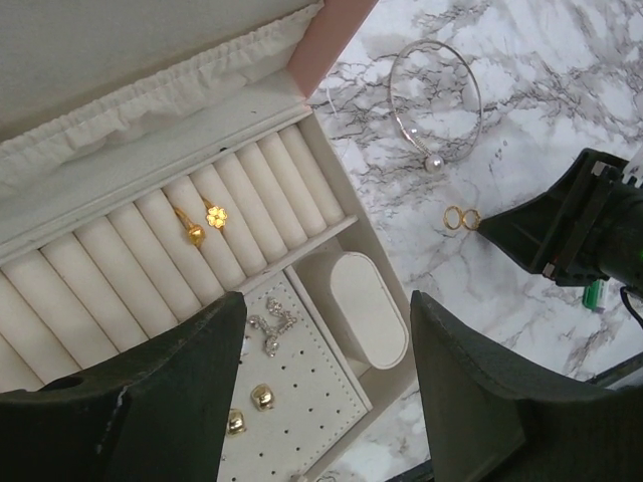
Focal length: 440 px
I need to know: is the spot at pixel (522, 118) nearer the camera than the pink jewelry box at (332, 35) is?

nope

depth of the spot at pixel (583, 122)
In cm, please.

Estimated at 49.2 centimeters.

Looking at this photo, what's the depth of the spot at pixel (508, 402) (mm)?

Approximately 58 millimeters.

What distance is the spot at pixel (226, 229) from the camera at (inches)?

8.6 inches or so.

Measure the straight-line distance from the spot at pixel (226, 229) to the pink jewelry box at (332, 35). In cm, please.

10.3 centimeters or so.

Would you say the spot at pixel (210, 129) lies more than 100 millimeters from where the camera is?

yep

